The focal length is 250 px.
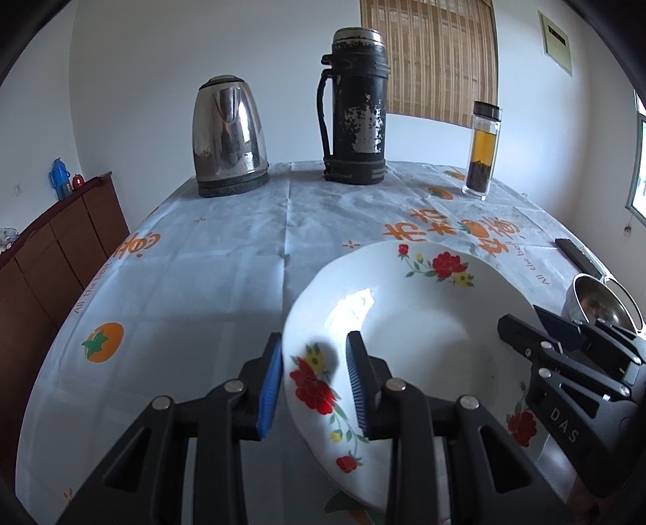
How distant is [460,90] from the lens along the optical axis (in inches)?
48.26

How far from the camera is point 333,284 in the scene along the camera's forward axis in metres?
0.148

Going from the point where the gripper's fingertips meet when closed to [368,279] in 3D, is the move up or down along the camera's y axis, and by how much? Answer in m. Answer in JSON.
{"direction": "up", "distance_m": 0.032}

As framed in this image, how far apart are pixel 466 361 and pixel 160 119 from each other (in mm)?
2099

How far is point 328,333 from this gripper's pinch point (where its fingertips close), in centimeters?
0.9

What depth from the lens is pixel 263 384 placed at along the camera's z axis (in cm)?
7.9

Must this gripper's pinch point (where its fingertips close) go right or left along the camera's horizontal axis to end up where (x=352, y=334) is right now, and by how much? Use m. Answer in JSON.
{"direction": "right", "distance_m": 0.018}

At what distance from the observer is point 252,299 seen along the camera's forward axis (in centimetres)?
21.9

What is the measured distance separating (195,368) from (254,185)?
1.264 ft

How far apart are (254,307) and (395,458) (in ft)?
0.583

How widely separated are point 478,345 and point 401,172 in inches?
20.28

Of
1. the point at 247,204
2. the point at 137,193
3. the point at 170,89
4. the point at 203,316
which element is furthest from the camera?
the point at 137,193

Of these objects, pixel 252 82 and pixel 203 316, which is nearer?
pixel 203 316

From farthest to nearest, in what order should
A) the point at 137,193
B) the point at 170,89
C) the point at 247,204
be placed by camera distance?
the point at 137,193 > the point at 170,89 > the point at 247,204

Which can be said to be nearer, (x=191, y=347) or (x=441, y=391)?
(x=441, y=391)

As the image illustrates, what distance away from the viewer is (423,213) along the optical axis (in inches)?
13.95

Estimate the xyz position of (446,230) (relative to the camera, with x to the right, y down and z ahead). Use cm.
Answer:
(18.6, -6.5, 31.1)

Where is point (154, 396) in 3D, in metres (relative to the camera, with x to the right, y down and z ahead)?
(-0.119, 0.089, 0.138)

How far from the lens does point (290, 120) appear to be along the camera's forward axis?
143.0 cm

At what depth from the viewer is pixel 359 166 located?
436 mm

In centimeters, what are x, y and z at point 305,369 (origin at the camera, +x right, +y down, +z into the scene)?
(-0.5, 4.4, 11.0)

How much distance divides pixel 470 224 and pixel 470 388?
0.984 ft

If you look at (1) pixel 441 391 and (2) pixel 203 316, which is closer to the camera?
(1) pixel 441 391

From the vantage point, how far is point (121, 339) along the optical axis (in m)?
0.176

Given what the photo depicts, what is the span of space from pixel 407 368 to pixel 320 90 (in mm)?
475

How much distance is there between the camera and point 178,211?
0.400 metres

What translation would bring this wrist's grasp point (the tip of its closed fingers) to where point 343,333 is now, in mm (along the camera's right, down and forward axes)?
(17, -1, 11)
